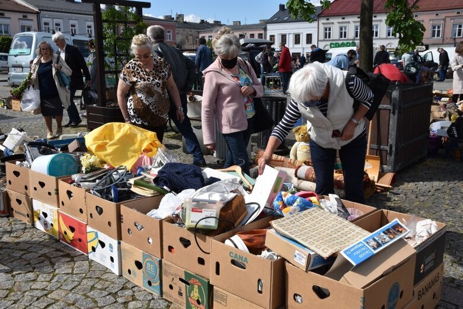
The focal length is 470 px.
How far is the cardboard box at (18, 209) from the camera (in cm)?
454.3
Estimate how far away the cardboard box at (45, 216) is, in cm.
422.3
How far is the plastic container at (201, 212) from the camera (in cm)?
283.6
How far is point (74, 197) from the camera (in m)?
3.807
